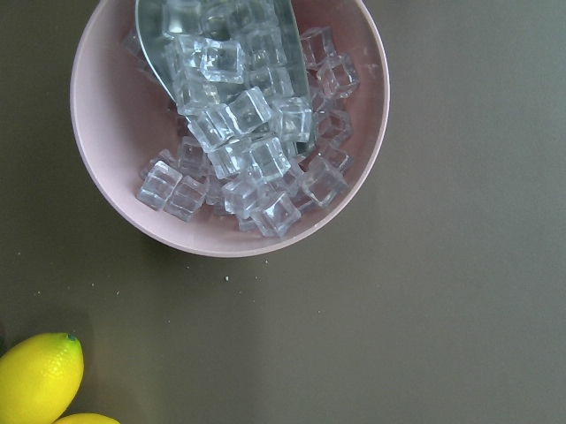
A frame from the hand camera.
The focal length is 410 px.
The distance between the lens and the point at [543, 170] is 334 millimetres.
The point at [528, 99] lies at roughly 333 millimetres from the camera.
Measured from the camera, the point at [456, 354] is 345 millimetres away.
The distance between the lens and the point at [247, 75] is 260 millimetres.
